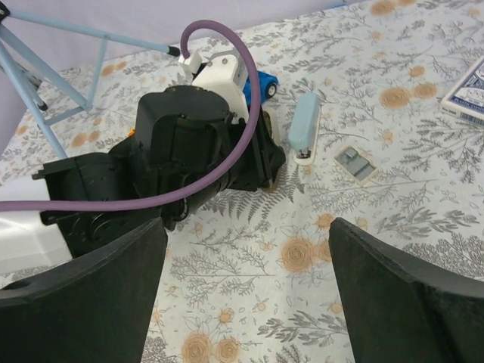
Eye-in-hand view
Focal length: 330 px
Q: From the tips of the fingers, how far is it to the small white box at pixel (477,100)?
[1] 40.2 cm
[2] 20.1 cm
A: 1
